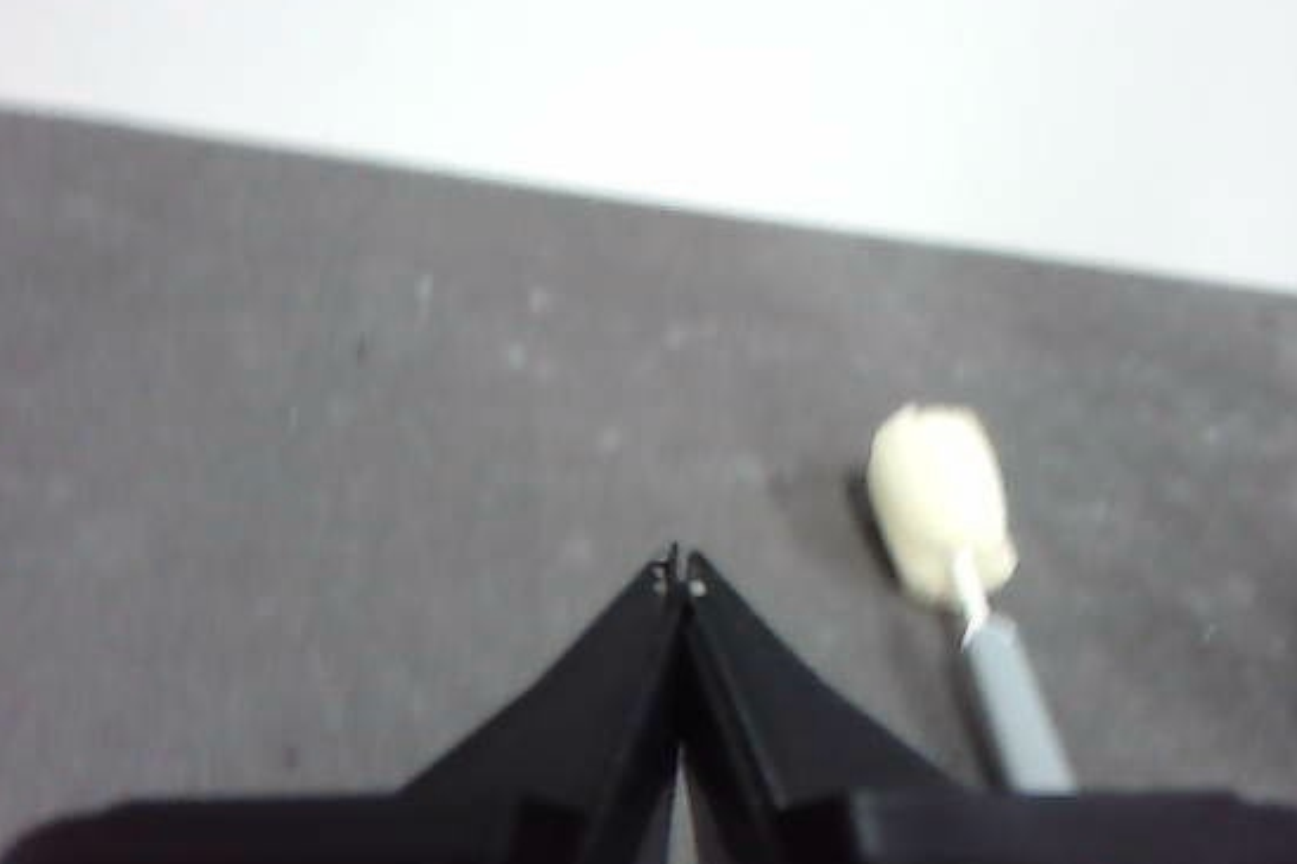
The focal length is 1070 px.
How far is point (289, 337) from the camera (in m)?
0.521
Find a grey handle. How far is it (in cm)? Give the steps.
Pixel: (1021, 725)
Opposite edges: (985, 720), (1042, 697)
Apparent size = √((1042 − 985)² + (720 − 697)²) = 61 px
Physical size ≈ 2.2 cm
Distance from the camera = focal length × physical size / apparent size = 1070 × 2.2 / 61 = 38.6 cm
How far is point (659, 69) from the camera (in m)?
0.739
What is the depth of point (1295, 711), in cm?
42.9
